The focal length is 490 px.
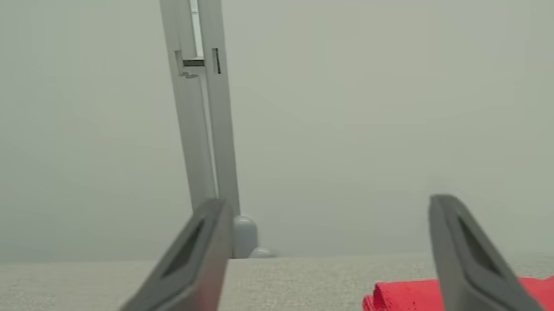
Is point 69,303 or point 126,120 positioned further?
point 126,120

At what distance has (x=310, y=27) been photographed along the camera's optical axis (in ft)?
1.851

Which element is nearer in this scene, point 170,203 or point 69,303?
point 69,303

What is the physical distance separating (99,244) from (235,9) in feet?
1.222

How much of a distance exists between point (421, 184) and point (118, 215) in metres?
0.402

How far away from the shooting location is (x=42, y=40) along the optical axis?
23.41 inches

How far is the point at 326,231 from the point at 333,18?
0.278m

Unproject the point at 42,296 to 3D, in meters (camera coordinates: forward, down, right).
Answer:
(0.398, 0.112, -0.185)

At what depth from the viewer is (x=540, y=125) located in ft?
1.890

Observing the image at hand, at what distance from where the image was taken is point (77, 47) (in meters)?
0.594

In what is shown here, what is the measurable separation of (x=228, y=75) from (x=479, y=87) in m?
0.295

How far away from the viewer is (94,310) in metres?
0.378

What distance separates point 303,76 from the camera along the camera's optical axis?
58.7cm

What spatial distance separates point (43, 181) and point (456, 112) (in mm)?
532

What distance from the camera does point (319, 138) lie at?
61.3cm

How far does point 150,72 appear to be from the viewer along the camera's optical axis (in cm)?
59.6

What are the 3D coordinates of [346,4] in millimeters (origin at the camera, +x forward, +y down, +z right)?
(550, -167, 77)

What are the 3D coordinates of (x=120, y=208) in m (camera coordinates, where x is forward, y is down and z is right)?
(0.668, 0.072, -0.206)

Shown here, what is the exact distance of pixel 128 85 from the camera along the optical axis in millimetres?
605

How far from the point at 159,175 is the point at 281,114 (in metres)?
0.178
